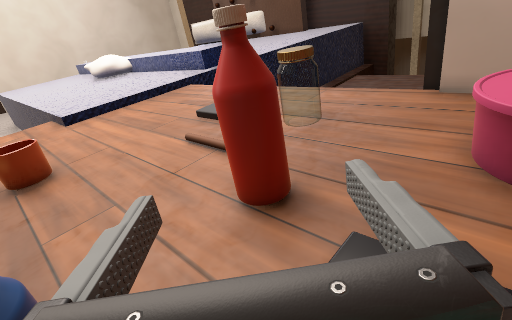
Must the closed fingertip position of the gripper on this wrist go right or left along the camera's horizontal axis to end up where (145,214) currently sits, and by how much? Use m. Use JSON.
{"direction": "left", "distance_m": 0.056}

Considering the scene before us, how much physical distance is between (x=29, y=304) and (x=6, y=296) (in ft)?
0.041

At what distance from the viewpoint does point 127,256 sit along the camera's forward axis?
0.412 ft

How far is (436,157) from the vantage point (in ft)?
1.115

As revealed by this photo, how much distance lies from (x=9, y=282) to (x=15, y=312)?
2.1cm

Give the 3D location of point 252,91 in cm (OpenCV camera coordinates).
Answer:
(-0.3, -6.2, 25.6)

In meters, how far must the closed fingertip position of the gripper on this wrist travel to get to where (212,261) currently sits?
0.121

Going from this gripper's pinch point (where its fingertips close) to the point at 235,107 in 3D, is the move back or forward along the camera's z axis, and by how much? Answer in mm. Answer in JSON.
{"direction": "forward", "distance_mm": 98}

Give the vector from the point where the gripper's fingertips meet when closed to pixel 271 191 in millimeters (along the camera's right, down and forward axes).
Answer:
(20, 15, 140)

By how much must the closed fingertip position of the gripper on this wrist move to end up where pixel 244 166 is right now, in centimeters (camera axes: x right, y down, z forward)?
(-0.9, -1.2, 12.8)

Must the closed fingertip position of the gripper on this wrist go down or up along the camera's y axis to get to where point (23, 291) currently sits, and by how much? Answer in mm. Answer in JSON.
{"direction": "down", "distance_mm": 51}

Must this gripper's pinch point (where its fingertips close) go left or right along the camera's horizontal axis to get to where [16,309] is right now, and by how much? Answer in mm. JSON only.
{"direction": "left", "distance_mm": 115}

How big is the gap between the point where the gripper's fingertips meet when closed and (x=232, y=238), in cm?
12.8

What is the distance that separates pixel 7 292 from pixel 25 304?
1.1cm

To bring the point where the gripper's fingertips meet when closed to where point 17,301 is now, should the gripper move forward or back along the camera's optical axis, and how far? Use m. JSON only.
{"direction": "back", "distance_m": 0.022}

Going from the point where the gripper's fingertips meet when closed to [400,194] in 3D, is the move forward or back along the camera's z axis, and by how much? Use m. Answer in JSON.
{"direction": "back", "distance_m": 0.046}

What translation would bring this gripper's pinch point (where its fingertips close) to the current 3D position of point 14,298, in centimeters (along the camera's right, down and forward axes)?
(-11.9, 5.1, -2.2)

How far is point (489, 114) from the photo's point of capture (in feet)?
0.904

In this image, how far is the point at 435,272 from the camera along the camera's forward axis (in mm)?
65

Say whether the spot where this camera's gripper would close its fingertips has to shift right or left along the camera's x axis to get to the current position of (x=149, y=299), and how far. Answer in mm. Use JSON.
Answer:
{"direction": "left", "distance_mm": 25}
